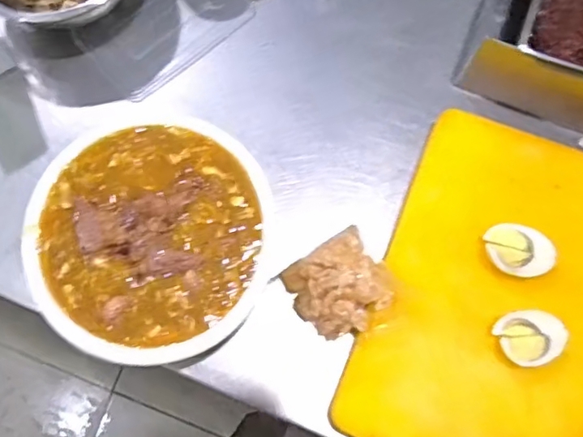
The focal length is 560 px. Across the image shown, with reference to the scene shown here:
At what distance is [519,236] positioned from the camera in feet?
1.59

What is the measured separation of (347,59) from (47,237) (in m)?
0.34

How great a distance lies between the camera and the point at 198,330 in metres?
0.43

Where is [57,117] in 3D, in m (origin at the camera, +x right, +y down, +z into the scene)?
(-0.236, -0.101, 0.542)

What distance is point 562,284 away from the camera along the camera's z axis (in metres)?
0.50

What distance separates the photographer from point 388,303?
1.547 feet

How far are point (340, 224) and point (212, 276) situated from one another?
149 mm

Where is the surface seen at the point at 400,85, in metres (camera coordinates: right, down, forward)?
(0.108, -0.134, 0.575)

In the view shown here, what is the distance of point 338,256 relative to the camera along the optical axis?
0.48m

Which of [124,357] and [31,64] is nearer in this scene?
[124,357]

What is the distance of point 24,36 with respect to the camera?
22.08 inches

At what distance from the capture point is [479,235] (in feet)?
1.62

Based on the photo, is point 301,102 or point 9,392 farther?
point 9,392

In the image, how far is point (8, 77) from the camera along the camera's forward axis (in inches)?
21.78

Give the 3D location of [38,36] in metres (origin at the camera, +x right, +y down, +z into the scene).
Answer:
(-0.268, -0.194, 0.562)

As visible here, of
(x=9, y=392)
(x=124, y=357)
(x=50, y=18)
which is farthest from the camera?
(x=9, y=392)

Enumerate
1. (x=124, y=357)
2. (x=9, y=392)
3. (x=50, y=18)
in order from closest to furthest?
(x=124, y=357) → (x=50, y=18) → (x=9, y=392)

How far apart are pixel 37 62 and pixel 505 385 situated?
530 millimetres

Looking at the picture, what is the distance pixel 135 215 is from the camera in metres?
0.45

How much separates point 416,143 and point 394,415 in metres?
0.25

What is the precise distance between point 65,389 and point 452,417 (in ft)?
3.70

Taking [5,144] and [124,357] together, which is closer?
[124,357]

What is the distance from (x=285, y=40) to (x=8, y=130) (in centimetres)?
29.8
